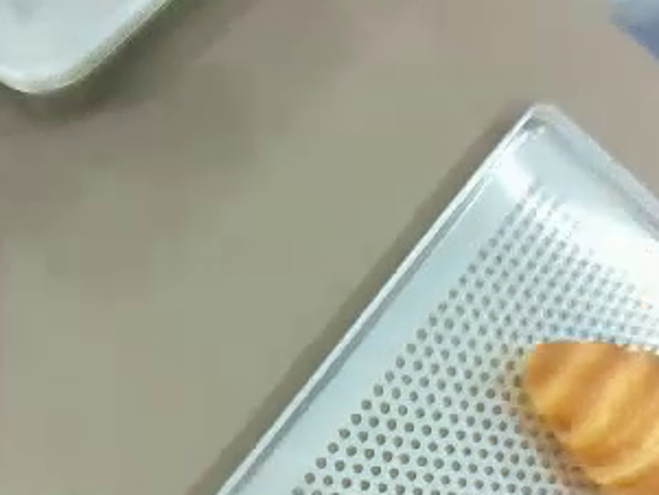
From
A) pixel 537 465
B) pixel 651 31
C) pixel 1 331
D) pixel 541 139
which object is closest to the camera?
pixel 1 331

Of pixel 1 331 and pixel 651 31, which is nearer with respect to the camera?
pixel 1 331

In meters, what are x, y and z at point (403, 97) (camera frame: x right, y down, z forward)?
(0.036, -0.073, 0.378)

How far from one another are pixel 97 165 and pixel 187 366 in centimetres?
9.9

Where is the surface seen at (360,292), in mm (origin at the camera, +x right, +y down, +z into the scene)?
(14, 20, 353)

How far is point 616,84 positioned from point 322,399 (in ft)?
0.752

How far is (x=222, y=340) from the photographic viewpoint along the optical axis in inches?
13.30

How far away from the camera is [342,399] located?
339 millimetres

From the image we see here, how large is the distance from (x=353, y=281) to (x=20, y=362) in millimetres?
151

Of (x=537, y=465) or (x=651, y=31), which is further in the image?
(x=651, y=31)

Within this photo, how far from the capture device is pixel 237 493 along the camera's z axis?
1.057 feet

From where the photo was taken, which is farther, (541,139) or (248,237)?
(541,139)

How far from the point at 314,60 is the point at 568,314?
0.172 meters

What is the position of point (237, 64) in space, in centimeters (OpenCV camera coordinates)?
(-4.3, -8.6, 36.7)

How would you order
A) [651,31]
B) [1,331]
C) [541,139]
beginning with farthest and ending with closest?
[651,31]
[541,139]
[1,331]

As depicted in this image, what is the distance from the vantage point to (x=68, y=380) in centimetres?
32.2

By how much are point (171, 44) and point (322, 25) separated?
0.074 m

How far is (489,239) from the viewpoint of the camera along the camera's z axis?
36.8cm

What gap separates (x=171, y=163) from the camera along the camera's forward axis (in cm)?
35.1

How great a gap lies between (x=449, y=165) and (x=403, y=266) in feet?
0.199

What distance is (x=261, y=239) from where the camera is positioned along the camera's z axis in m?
0.351

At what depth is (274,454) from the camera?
329 mm

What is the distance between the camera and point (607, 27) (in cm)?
41.0
